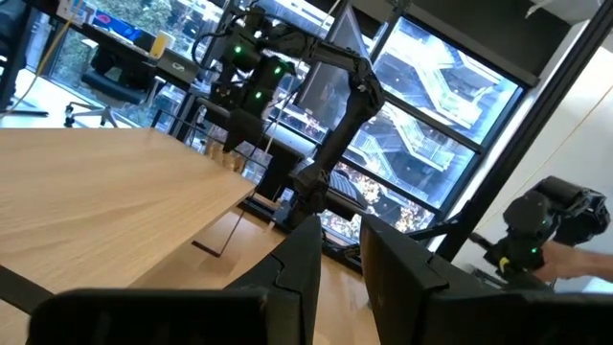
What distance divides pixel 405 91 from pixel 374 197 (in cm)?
116.7

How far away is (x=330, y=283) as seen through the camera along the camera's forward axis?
2.181 feet

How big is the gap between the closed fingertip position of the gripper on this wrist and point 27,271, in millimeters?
171

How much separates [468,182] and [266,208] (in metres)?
3.009

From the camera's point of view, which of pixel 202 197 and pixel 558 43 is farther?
pixel 558 43

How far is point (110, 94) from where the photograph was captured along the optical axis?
2425 millimetres

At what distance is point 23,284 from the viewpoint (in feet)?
0.508

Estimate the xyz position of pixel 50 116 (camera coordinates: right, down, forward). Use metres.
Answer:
(-2.191, -0.502, 2.592)

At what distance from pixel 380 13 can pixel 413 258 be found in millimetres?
3511

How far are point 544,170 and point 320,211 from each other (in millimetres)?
2387

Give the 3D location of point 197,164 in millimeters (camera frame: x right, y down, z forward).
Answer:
(-160, -16, 442)

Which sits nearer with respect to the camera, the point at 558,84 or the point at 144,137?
the point at 144,137

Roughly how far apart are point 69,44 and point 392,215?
3413mm

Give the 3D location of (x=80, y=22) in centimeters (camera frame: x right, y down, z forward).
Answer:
(-141.7, -95.0, 190.1)

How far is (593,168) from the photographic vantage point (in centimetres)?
234.1

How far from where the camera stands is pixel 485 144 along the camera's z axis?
3.211 meters

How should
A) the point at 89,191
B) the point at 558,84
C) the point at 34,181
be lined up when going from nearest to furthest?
1. the point at 34,181
2. the point at 89,191
3. the point at 558,84

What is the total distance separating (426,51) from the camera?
10.394 ft

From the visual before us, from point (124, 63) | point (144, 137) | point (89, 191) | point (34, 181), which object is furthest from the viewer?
point (124, 63)

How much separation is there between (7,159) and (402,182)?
10.960 feet

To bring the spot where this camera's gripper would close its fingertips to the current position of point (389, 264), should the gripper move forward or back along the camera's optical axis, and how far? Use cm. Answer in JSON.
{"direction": "back", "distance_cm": 3.6}

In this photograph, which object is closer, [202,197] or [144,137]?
[202,197]

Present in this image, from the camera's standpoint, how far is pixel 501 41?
3069mm

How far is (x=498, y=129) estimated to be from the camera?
3.166m

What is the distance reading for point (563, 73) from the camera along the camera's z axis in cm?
65.1

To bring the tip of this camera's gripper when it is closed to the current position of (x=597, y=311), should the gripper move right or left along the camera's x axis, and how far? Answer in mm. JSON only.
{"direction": "right", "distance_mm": 22}

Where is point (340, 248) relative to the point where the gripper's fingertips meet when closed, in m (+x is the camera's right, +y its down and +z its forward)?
(0.071, 0.170, 0.698)
